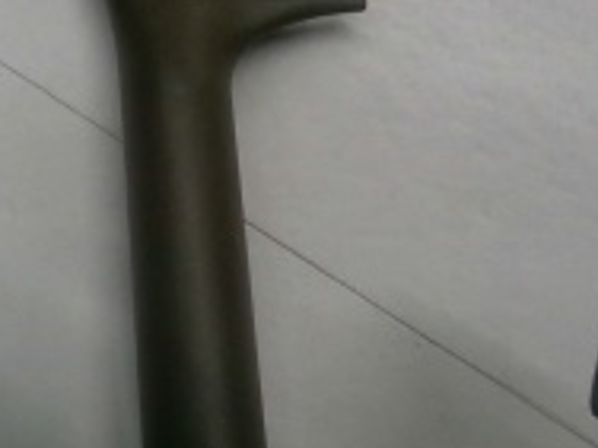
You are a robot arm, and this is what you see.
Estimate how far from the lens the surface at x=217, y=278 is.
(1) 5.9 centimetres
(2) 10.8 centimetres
2
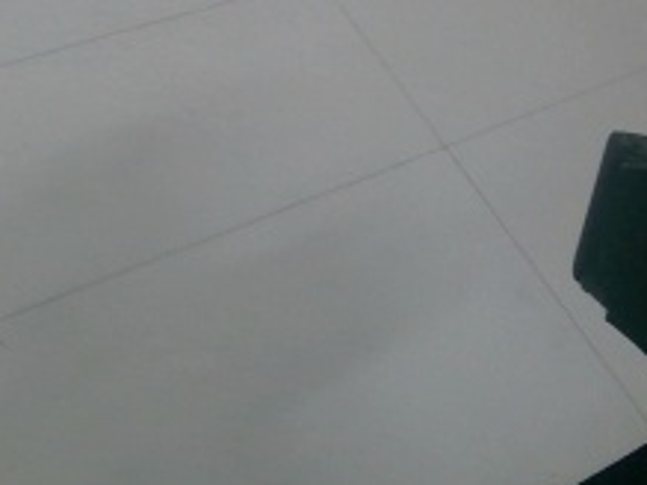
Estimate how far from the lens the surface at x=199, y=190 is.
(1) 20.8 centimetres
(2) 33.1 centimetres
1
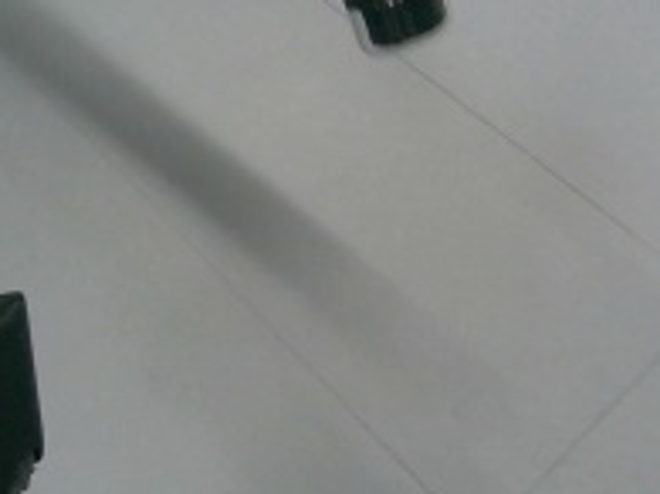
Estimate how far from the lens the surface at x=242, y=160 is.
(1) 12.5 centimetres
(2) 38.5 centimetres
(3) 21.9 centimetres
3
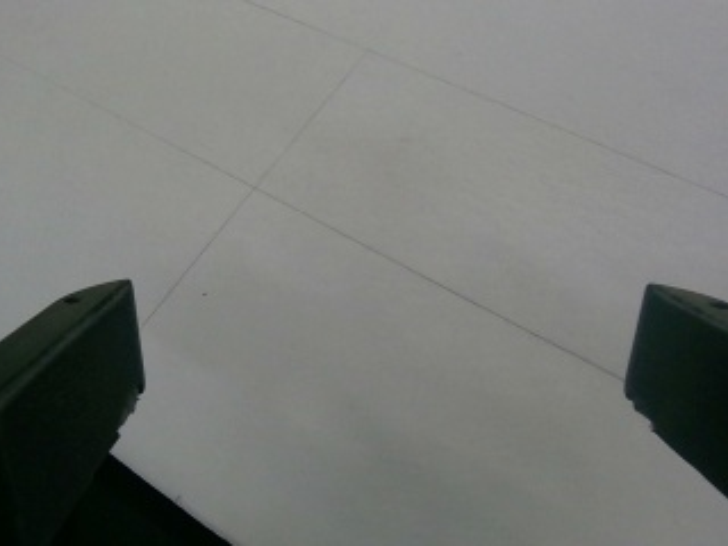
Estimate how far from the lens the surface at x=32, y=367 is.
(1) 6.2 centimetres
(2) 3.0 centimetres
1
